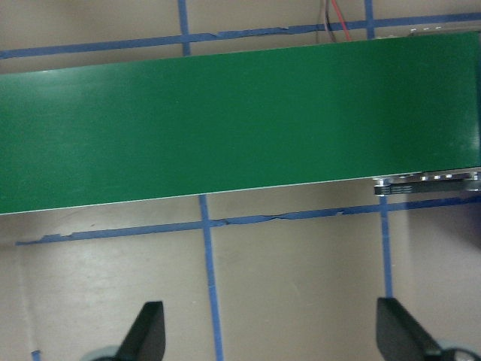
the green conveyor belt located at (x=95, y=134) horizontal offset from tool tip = 16.8 cm to the left
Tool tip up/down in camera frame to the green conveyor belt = Up
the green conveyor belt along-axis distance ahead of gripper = 21.9 cm
